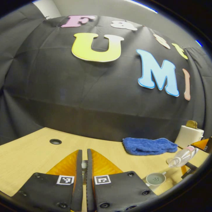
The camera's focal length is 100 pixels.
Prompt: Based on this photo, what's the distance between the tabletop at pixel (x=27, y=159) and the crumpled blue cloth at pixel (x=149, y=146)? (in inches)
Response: 21.2

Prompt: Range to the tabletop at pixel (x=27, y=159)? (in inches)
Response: 6.5

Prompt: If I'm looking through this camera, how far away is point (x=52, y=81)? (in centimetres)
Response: 47.3

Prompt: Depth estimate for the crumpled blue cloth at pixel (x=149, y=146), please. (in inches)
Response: 16.8

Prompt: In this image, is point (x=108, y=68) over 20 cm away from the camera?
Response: yes

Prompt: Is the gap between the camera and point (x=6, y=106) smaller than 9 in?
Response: no

